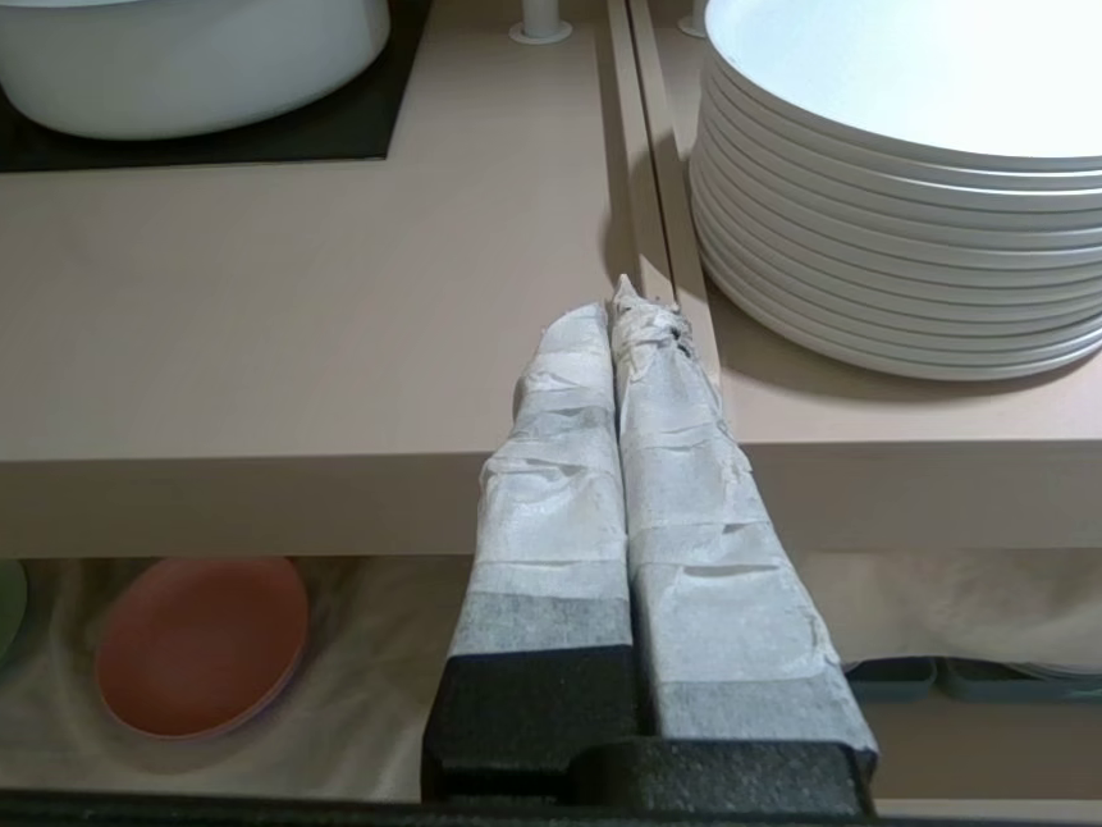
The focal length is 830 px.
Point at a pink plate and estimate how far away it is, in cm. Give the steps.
Position in the image: (211, 620)
Endpoints: (98, 650), (303, 647)
Size in the image = √((303 − 98)² + (650 − 647)²) = 205 px
True size ≈ 19.1 cm
Depth = focal length × true size / size in the image = 830 × 19.1 / 205 = 77.3 cm
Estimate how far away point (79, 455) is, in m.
0.384
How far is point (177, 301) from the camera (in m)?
0.467
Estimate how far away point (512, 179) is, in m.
0.544
